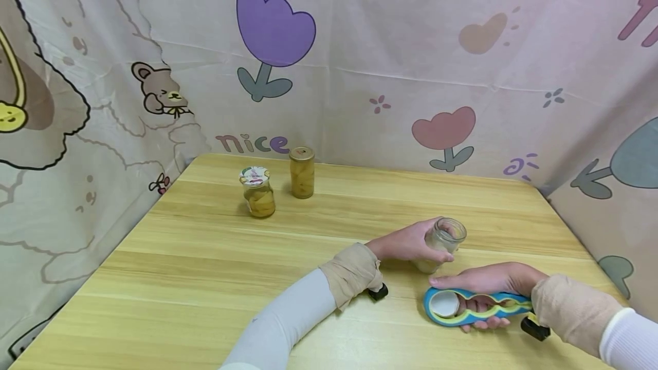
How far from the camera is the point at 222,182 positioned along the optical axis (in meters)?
0.621

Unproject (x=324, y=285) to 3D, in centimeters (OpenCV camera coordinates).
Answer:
(-1.6, 17.2, 36.4)

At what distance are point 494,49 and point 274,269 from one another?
0.622 m

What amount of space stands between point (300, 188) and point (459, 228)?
0.347 metres

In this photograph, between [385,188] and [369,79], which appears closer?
[369,79]

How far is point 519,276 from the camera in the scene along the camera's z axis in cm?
35.0

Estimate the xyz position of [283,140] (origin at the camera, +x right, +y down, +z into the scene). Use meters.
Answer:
(-0.143, -0.131, 0.654)

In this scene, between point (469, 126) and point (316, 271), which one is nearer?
point (316, 271)

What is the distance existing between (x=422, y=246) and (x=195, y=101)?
60.1 cm

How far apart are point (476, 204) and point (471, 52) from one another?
38.8 centimetres

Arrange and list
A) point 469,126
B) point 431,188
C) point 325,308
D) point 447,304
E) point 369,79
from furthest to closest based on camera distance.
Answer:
point 431,188 > point 469,126 > point 369,79 > point 447,304 > point 325,308

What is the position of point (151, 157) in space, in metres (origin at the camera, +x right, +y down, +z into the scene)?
(-0.406, -0.064, 0.525)

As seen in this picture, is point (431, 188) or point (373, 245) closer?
point (373, 245)

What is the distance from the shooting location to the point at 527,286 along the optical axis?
34.9 centimetres

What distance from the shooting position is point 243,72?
1.660ft

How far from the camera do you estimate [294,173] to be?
0.543 metres

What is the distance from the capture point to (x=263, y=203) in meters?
0.513

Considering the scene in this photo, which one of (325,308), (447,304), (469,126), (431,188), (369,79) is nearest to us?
(325,308)

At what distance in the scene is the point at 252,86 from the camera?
1.725 feet

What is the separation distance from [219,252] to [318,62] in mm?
464

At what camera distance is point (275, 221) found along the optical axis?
0.537 metres

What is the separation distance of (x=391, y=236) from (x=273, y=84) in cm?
43.2

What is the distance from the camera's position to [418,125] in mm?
579
